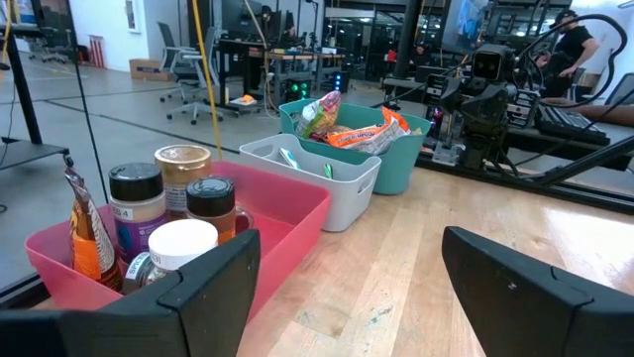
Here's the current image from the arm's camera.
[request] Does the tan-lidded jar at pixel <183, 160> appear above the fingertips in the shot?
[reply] Yes.
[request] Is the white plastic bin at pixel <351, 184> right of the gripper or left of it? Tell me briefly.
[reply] Hmm, right.
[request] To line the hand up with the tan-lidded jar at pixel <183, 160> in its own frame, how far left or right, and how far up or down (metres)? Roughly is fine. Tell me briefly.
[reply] The gripper should go 0.15 m left and 0.04 m down.
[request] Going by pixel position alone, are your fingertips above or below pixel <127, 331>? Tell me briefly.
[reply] The fingertips appear above pixel <127, 331> in the picture.
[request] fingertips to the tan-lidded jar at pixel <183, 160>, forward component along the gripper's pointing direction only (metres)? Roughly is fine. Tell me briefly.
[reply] Estimated 0.22 m.
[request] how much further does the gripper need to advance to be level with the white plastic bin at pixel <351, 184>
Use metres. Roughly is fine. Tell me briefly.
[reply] 0.29 m more.
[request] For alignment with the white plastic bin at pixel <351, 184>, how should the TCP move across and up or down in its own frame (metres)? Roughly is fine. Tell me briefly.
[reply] Go 0.03 m right and 0.09 m down.
